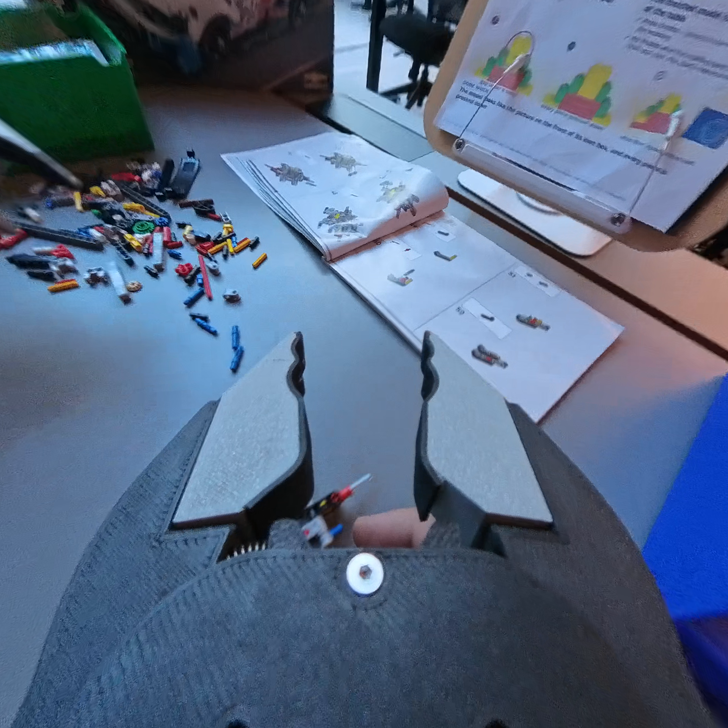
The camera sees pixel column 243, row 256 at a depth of 13.4 inches.
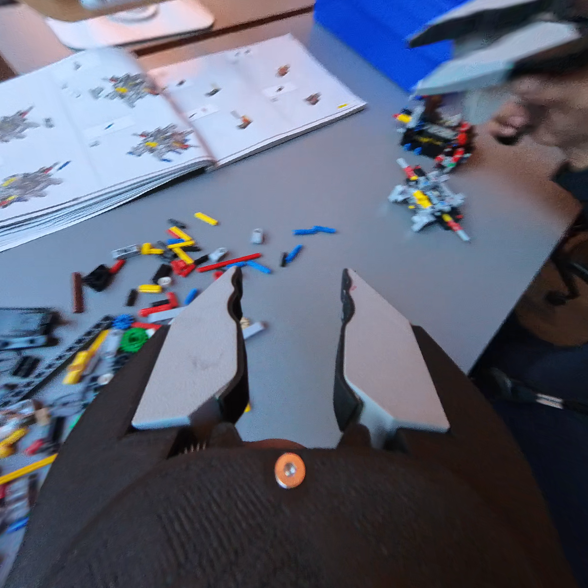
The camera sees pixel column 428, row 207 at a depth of 11.8 inches.
